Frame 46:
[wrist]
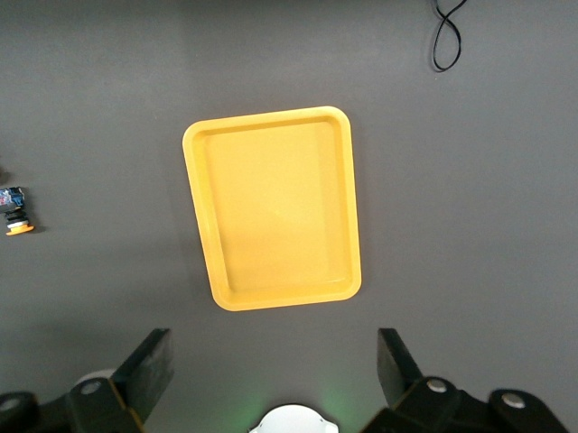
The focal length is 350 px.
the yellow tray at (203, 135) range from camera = 564 mm.
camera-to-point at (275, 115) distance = 539 mm.
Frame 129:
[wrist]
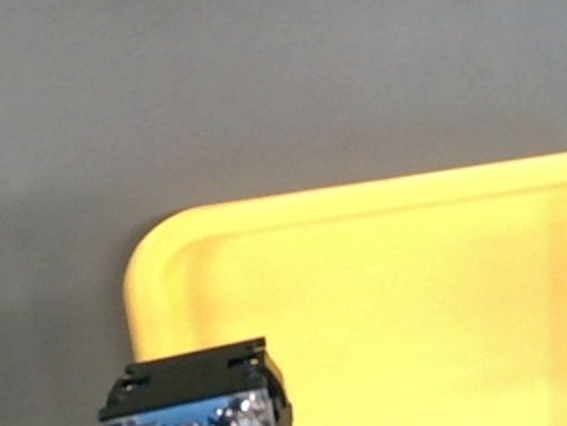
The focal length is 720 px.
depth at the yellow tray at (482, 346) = 384 mm.
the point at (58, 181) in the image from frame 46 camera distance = 601 mm.
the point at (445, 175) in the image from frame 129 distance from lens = 332 mm.
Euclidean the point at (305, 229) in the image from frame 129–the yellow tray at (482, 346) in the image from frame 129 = 117 mm.
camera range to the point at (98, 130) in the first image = 576 mm.
